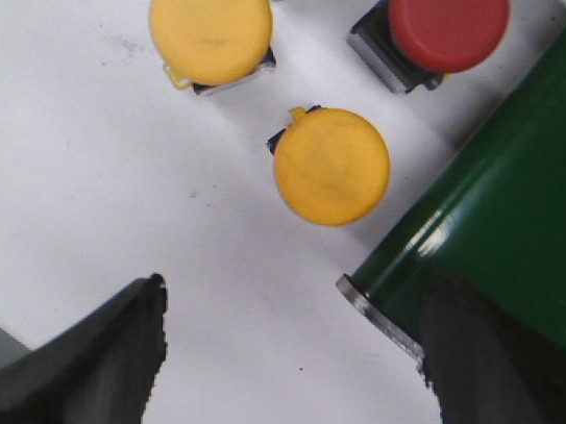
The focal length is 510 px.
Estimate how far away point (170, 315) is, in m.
0.244
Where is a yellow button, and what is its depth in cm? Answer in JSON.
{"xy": [211, 18], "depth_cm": 15.8}
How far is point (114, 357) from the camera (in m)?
0.088
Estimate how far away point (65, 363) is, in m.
0.079
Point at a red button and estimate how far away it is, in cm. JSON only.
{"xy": [447, 10], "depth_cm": 16.1}
